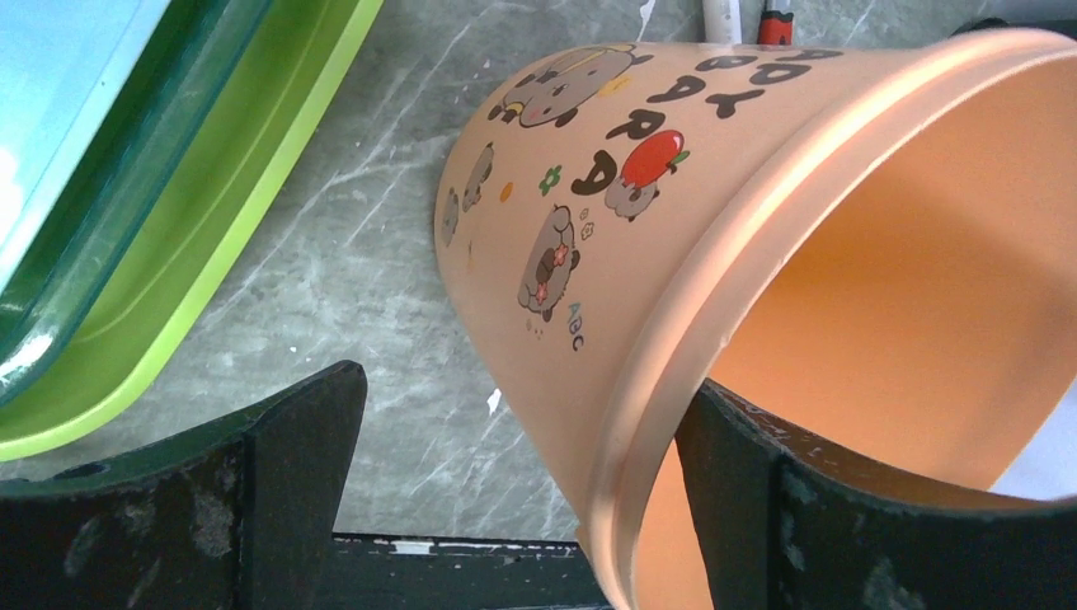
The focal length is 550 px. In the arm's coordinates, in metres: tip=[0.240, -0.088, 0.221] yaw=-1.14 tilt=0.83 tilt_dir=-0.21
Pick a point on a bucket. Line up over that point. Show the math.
Bucket: pixel (772, 219)
Going straight down, the gripper lands at: (329, 259)
Offset right in the picture ≈ 0.032 m
Offset up in the picture ≈ 0.044 m
Picture right, in the arm's axes = (cos(yaw), sin(yaw)) = (cos(-1.14), sin(-1.14)) = (0.418, -0.909)
Picture up, in the arm's axes = (-sin(yaw), cos(yaw)) = (0.909, 0.418)
Move = offset right × picture right + offset up × picture up = 0.032 × (0.418, -0.909) + 0.044 × (0.909, 0.418) = (0.053, -0.011) m
New position = tip + move = (0.240, -0.088) + (0.053, -0.011) = (0.293, -0.099) m
Distance to move = √(0.053² + (-0.011)²) = 0.054 m
Lined up to begin with (within 0.02 m)? 0.054 ≥ 0.02, so no
